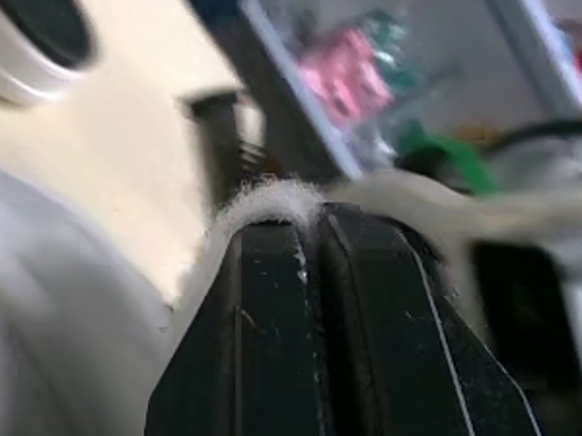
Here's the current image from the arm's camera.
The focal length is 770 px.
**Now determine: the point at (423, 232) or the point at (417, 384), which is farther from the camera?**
The point at (423, 232) is farther.

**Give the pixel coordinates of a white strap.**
(265, 207)

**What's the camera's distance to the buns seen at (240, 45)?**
This photo doesn't show any buns.

